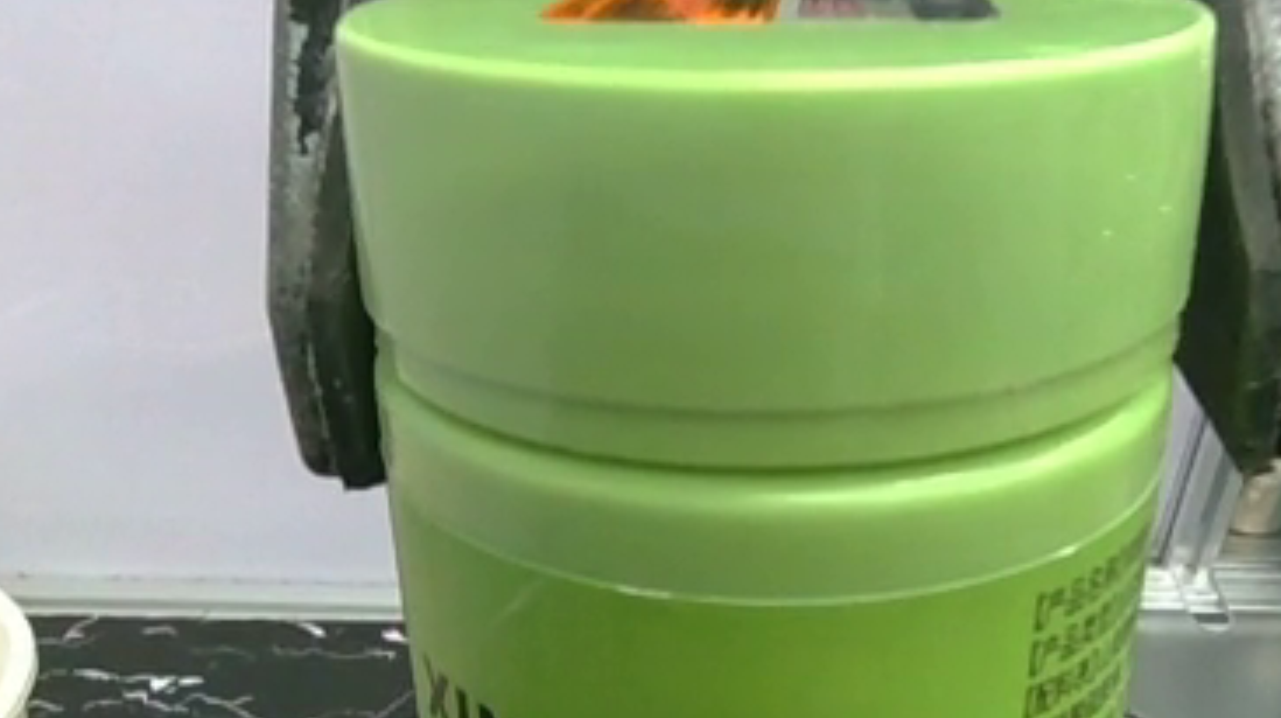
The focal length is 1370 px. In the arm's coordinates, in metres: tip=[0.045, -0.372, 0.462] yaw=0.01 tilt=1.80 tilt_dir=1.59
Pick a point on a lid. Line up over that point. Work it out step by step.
Lid: at (698, 215)
Spot straight below the gripper: (768, 669)
Gap right in the image ≈ -0.007 m
Gap up in the image ≈ -0.051 m (measured parallel to the ground, though from here the point appears above the landing spot)
Image right, in the arm's axes = (cos(yaw), sin(yaw)) = (cos(0.01), sin(0.01)) = (1.000, 0.010)
Image up, in the arm's axes = (-sin(yaw), cos(yaw)) = (-0.010, 1.000)
Move = gap right * image right + gap up * image up = -0.007 * (1.000, 0.010) + (-0.051) * (-0.010, 1.000) = (-0.006, -0.051) m
New position = tip + move = (0.045, -0.372) + (-0.006, -0.051) = (0.039, -0.423) m
Length of the move = sqrt((-0.006)^2 + (-0.051)^2) = 0.051 m
Lined up already (within 0.02 m)? 0.051 >= 0.02, so no
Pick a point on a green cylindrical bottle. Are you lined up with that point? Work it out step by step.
Green cylindrical bottle: at (775, 271)
Spot straight below the gripper: (768, 669)
Gap right in the image ≈ -0.003 m
Gap up in the image ≈ -0.052 m (measured parallel to the ground, though from here the point appears above the landing spot)
Image right, in the arm's axes = (cos(yaw), sin(yaw)) = (cos(0.01), sin(0.01)) = (1.000, 0.010)
Image up, in the arm's axes = (-sin(yaw), cos(yaw)) = (-0.010, 1.000)
Move = gap right * image right + gap up * image up = -0.003 * (1.000, 0.010) + (-0.052) * (-0.010, 1.000) = (-0.002, -0.052) m
New position = tip + move = (0.045, -0.372) + (-0.002, -0.052) = (0.043, -0.424) m
Length of the move = sqrt((-0.002)^2 + (-0.052)^2) = 0.052 m
Lined up (within 0.02 m)? 0.052 >= 0.02, so no
